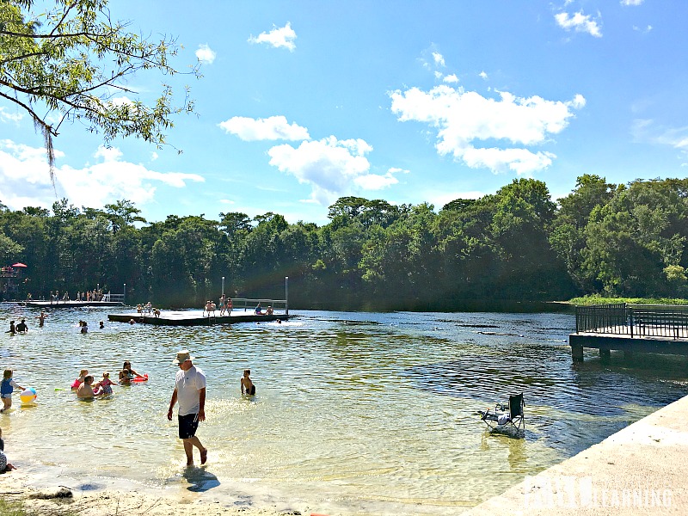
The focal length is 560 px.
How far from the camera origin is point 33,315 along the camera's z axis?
62.4m

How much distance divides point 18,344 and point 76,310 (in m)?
40.4

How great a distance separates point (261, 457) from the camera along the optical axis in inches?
433

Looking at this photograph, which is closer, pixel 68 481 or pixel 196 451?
pixel 68 481

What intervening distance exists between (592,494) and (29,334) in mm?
41087

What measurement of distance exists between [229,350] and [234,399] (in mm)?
13642

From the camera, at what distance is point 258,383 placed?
65.4ft

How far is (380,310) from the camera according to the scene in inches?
2923

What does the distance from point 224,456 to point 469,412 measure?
7.28 meters

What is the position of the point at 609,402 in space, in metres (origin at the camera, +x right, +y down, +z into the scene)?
(7.93, 4.33, 16.69)

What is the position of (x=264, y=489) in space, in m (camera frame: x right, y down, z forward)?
(-1.27, 3.71, 8.94)

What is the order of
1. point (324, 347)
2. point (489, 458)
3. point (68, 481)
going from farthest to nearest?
point (324, 347) → point (489, 458) → point (68, 481)

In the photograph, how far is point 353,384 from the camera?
19797mm

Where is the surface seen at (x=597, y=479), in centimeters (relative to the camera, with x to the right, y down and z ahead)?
(314, 275, 693)

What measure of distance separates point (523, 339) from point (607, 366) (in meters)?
13.2

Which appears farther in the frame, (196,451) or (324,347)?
(324,347)

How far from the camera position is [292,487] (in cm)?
926

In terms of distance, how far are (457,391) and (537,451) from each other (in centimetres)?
698

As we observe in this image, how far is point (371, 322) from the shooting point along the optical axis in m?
53.3

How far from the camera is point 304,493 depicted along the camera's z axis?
892cm

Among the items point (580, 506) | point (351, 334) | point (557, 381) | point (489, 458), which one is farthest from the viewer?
point (351, 334)

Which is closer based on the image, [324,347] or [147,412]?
[147,412]

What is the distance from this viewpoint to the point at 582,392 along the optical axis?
1836cm
